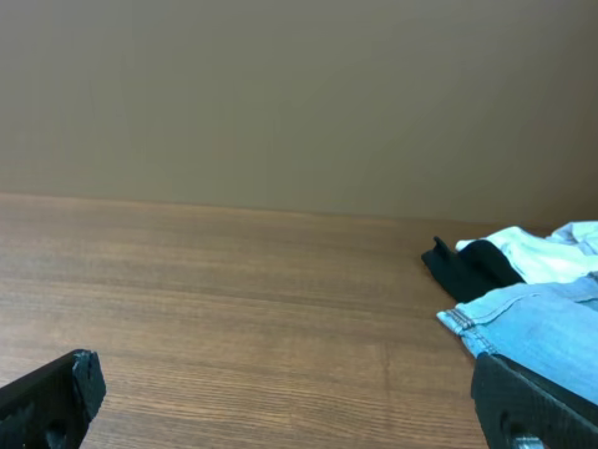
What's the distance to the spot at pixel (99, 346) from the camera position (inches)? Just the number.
14.1
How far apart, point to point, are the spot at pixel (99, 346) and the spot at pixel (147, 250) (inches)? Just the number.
6.9
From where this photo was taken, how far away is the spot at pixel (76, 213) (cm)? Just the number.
59.8
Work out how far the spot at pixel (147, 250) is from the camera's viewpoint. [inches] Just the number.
20.3
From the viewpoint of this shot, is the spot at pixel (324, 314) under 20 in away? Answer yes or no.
Yes
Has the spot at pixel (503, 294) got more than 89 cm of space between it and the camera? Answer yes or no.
No
